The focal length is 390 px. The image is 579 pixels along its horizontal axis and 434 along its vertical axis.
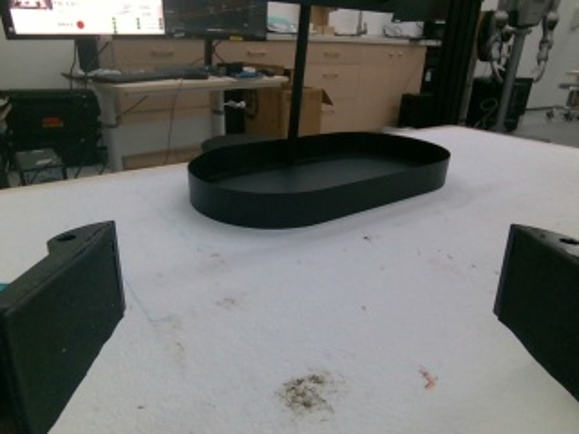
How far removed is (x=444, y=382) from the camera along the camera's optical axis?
17.6 centimetres

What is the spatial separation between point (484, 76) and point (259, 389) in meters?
3.705

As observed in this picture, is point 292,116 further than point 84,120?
No

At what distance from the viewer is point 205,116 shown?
2062mm

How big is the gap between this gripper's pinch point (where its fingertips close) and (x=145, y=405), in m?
0.102

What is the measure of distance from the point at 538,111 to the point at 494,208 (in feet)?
13.619

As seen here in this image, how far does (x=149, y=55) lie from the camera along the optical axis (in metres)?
2.345

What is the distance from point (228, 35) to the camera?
72.71 inches

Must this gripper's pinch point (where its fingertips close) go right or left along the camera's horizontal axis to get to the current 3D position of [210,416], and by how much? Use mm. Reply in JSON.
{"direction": "left", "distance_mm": 35}

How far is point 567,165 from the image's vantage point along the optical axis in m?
0.537

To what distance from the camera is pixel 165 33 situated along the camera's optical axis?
1.695 m

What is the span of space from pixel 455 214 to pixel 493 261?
0.284 ft

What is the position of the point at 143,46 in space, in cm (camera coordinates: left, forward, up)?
(87.7, 231.0, 102.9)

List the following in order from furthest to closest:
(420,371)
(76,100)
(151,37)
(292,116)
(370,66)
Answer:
1. (370,66)
2. (76,100)
3. (151,37)
4. (292,116)
5. (420,371)

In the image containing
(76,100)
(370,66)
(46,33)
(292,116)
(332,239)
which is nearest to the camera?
(332,239)

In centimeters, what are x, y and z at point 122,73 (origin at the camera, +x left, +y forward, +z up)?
(65.4, 149.5, 56.2)

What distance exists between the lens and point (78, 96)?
2.216 meters

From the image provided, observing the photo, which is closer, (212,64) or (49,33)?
(49,33)

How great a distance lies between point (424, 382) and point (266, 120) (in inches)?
83.84

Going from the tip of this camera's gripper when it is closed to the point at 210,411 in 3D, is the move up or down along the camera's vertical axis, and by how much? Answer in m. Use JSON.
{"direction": "down", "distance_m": 0.070}

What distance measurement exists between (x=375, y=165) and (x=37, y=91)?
2.420 meters

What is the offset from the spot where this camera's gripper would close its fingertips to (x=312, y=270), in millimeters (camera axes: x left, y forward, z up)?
(-11, 145, -27)

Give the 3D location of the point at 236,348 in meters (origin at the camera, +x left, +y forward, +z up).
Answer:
(0.026, 0.188, -0.063)

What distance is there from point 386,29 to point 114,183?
3.187 metres

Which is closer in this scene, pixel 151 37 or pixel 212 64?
pixel 151 37

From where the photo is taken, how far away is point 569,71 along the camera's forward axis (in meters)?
3.482

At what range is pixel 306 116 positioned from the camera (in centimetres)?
232.1
